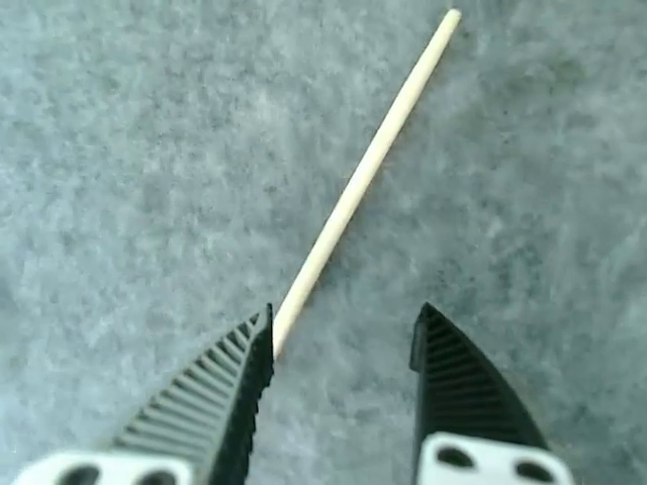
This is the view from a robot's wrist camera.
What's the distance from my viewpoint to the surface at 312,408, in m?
Depth: 0.159 m.
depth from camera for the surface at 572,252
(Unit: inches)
5.5 in from the camera.
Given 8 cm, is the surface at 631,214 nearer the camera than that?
No
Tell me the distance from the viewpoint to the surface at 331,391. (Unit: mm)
157 mm, roughly.
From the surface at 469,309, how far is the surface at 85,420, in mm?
About 140 mm, straight-line.
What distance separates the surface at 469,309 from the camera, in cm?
That's 14.6 cm.
